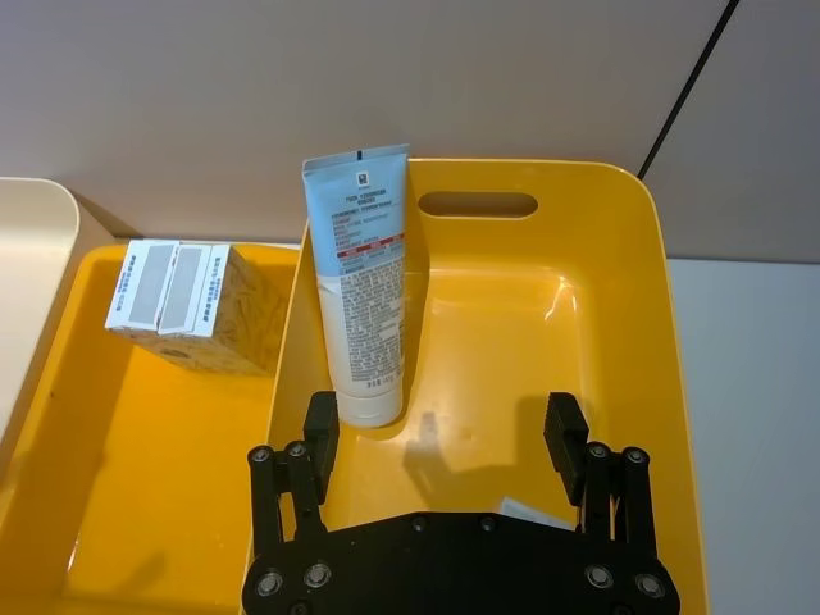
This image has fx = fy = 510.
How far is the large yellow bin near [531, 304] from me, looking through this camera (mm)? 394 mm
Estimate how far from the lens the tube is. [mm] 281 mm
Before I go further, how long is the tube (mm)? 172 mm
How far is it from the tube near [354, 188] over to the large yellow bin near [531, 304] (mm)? 180 mm
